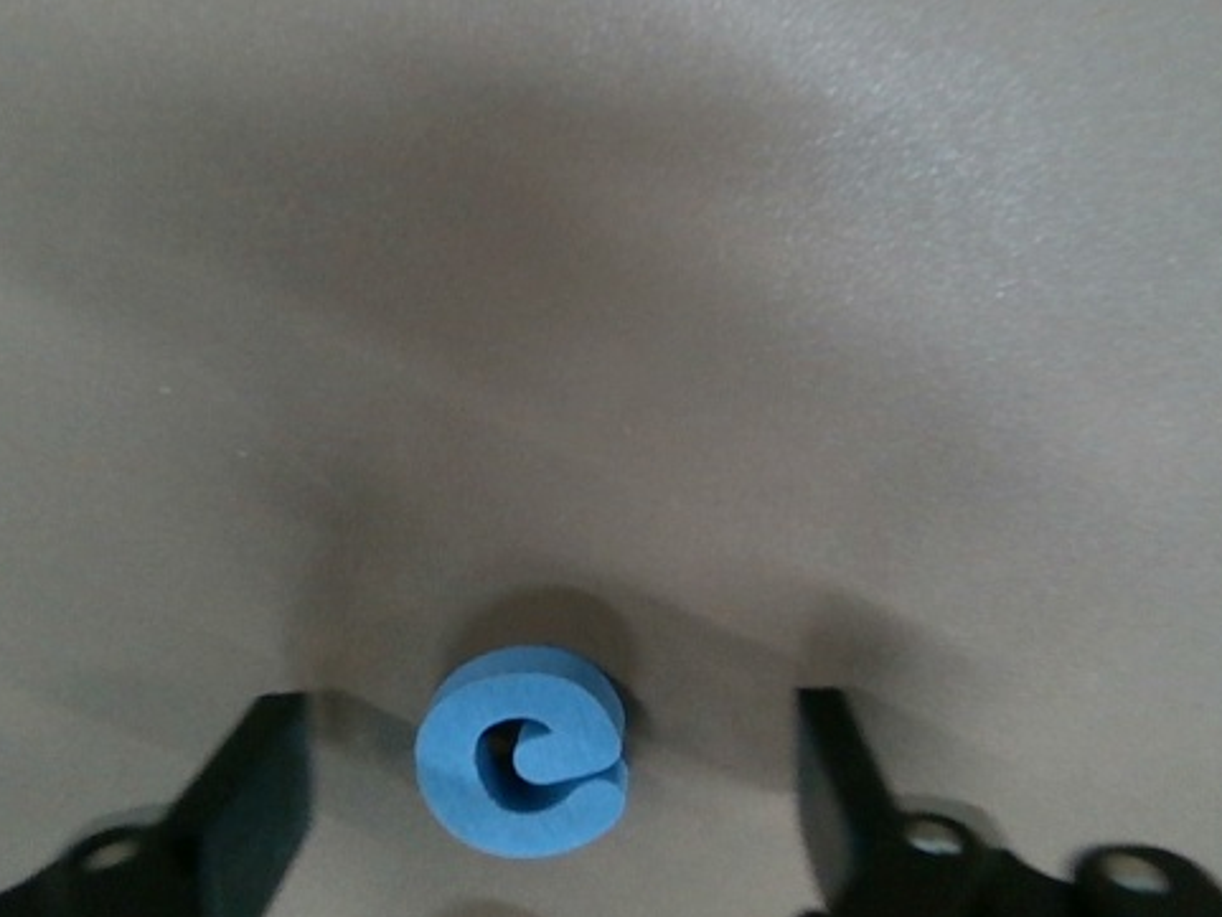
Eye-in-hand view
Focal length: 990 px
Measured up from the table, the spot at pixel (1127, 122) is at 0.0 cm.
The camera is 13.3 cm above the table.
